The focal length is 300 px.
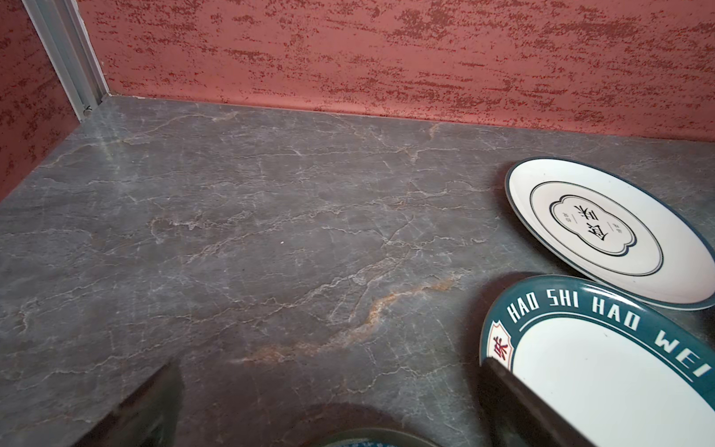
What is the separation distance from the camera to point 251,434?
0.537ft

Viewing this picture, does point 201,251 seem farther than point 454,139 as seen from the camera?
No

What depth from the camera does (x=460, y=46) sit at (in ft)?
1.316

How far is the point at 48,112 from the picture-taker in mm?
312

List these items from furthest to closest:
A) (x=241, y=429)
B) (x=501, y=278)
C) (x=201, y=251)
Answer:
(x=501, y=278) > (x=201, y=251) > (x=241, y=429)

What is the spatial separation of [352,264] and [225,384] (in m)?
0.118

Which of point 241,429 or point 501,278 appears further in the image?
point 501,278

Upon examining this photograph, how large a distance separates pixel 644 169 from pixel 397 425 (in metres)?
0.471

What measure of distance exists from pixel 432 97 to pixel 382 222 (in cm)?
25.3

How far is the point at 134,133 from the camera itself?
0.312m

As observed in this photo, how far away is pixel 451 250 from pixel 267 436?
0.193 metres

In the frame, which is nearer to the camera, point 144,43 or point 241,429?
point 241,429

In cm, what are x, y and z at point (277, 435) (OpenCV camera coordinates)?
(-4.4, 10.7, 16.6)

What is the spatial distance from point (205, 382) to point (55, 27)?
0.410 m

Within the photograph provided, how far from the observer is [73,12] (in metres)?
0.310

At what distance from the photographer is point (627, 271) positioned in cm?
29.3

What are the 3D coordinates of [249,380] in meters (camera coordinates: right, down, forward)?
(-0.065, 0.087, 0.180)

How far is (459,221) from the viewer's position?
306 mm

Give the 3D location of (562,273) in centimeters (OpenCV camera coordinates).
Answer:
(17.9, 4.0, 28.5)

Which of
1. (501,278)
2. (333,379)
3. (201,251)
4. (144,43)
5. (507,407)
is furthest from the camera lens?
(144,43)

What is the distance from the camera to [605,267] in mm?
291

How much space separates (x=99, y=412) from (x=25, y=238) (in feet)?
0.506

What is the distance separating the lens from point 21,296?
0.183 metres
